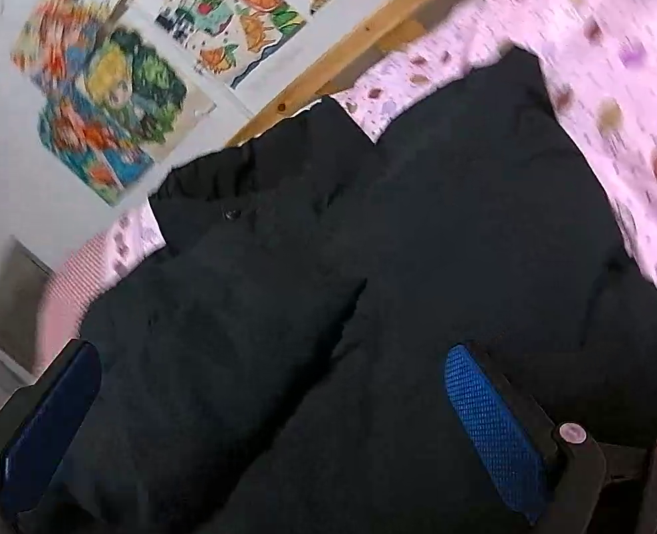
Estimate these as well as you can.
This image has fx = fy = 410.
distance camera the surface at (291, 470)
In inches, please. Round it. 6
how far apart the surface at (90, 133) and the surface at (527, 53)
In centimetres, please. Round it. 111
